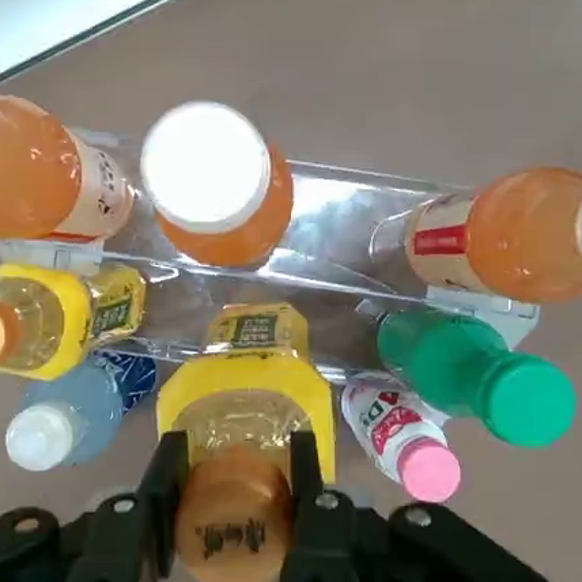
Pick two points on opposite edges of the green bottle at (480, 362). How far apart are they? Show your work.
Actual size ≈ 5.7 cm
Endpoints: (455, 415), (496, 332)
Size in the image = √((496 - 455)² + (415 - 332)²) = 93 px
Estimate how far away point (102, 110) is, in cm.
53.3
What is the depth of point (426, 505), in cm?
10.4
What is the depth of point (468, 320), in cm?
33.7
